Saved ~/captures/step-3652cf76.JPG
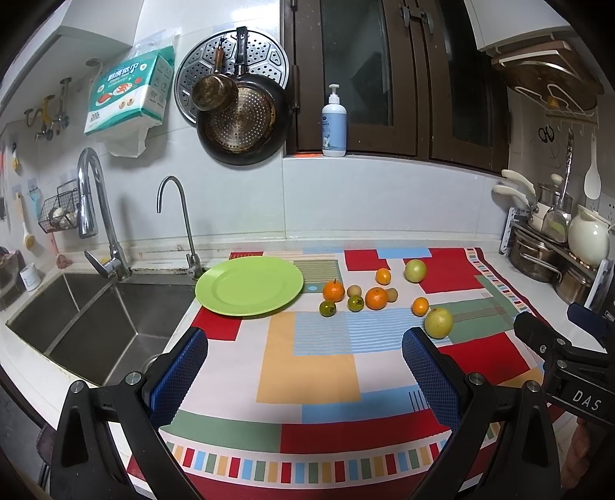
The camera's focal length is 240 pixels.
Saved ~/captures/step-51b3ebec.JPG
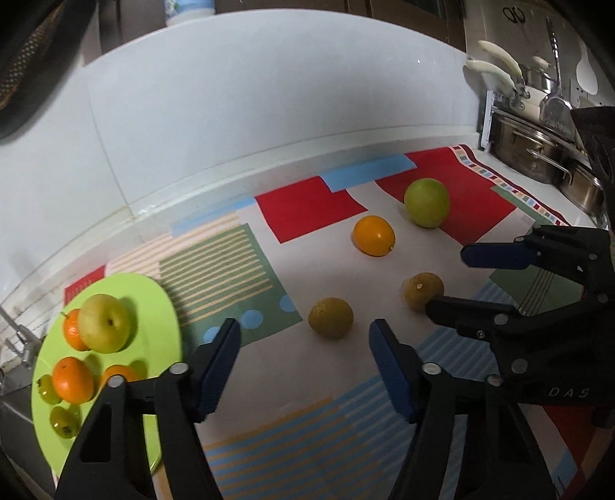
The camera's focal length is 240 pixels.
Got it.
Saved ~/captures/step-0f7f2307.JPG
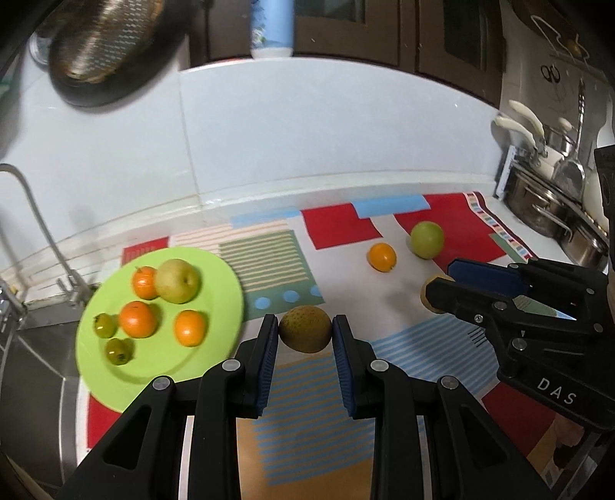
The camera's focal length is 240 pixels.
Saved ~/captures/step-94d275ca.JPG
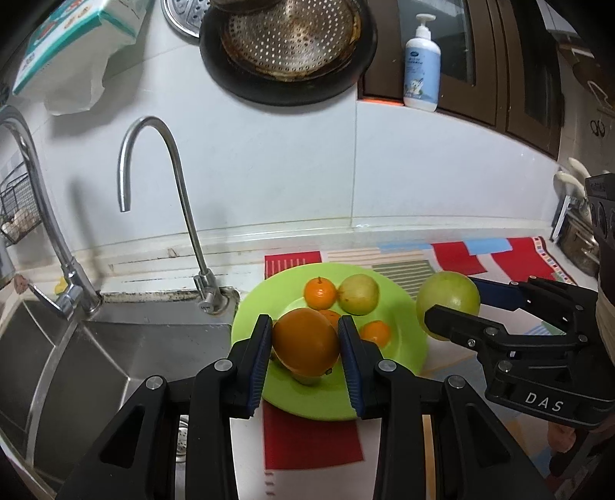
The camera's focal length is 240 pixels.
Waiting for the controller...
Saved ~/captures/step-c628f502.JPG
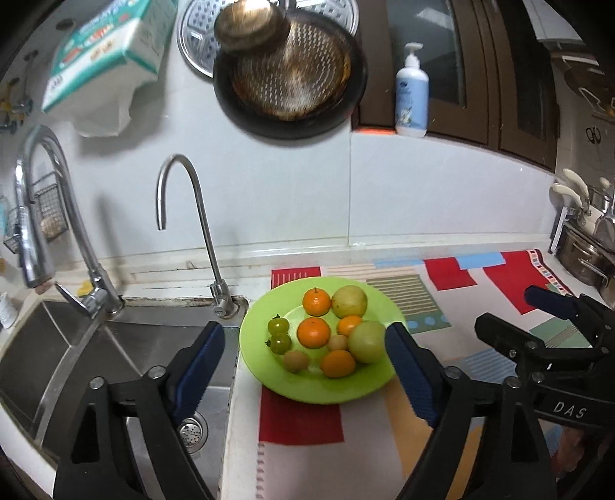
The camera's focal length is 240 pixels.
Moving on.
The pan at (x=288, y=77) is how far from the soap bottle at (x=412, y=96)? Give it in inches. around 8.5 inches
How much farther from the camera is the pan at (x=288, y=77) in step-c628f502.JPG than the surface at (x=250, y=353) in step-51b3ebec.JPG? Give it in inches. 3.9 inches
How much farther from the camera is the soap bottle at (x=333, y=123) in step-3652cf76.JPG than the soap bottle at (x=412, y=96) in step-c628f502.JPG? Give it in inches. 7.3 inches
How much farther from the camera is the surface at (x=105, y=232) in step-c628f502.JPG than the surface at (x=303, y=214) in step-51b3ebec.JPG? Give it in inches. 5.3 inches
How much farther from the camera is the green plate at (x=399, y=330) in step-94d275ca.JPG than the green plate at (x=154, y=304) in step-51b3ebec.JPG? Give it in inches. 3.4 inches
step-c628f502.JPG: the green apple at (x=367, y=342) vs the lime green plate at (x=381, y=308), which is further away the lime green plate
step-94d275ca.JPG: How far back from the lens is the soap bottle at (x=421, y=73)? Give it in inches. around 9.6 inches
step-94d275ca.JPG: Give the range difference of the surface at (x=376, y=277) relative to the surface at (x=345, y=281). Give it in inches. around 1.8 inches
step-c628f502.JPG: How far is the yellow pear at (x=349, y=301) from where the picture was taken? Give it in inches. around 11.9 inches
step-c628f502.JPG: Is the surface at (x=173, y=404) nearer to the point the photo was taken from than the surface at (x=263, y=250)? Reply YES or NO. YES
